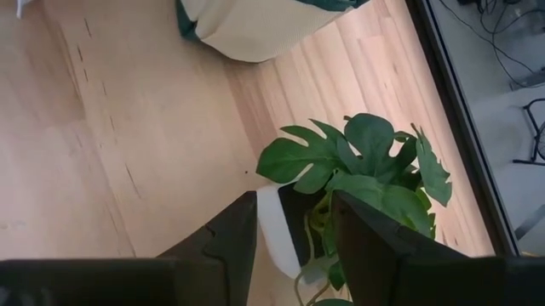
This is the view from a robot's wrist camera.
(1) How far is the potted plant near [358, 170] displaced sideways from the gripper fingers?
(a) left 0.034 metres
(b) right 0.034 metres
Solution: (b) right 0.034 metres
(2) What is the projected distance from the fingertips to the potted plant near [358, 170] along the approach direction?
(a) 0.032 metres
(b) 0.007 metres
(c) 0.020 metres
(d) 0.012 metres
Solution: (a) 0.032 metres
